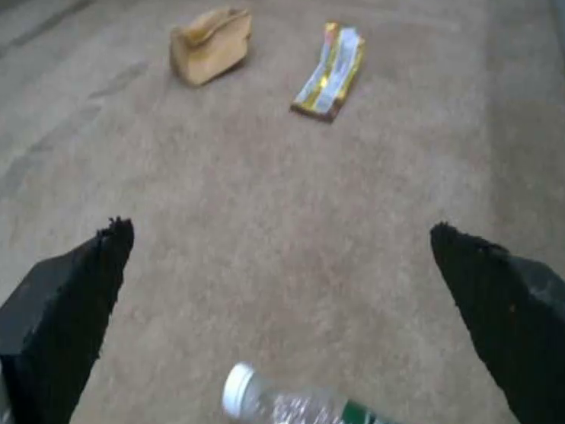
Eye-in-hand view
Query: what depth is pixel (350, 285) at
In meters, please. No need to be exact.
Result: 0.41 meters.
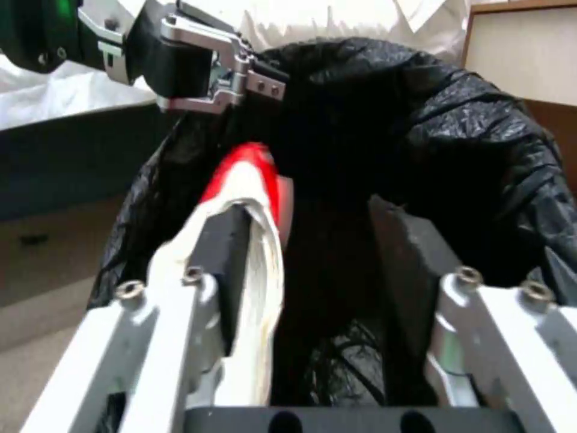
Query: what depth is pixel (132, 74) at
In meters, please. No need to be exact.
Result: 0.19 meters.
